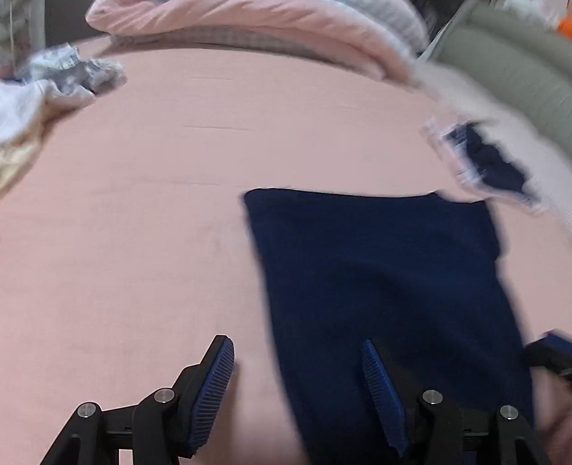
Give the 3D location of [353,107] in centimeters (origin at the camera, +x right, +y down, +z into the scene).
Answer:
(8.8, -17.1, 34.4)

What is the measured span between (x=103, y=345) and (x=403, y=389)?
135 mm

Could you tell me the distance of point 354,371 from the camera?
0.11 meters

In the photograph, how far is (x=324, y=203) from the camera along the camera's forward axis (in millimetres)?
181

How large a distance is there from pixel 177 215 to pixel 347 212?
0.364 ft

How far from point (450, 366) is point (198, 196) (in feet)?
0.62

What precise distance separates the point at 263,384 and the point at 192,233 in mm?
97

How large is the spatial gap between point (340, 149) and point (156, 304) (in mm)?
214

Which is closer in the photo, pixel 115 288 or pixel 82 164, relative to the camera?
pixel 115 288

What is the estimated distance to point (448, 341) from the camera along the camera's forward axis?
0.12 meters

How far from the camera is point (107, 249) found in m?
0.14

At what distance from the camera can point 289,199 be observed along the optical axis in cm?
17.7

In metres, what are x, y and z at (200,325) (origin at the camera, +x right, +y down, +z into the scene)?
(-0.044, 0.046, 0.131)

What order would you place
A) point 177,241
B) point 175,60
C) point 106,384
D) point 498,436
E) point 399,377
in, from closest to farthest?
point 498,436 < point 399,377 < point 106,384 < point 177,241 < point 175,60

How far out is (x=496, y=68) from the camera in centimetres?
72.0

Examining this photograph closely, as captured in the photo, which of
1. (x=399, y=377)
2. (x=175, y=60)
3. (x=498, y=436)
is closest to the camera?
(x=498, y=436)

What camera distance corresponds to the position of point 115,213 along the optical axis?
16.0cm

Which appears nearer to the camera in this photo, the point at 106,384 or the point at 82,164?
the point at 106,384

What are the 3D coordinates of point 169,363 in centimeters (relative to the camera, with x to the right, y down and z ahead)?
(-5.7, 6.1, 11.4)

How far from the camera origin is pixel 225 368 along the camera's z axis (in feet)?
0.33

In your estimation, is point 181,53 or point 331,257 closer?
point 331,257

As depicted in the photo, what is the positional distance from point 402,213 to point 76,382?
0.23m

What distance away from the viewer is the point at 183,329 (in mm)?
127
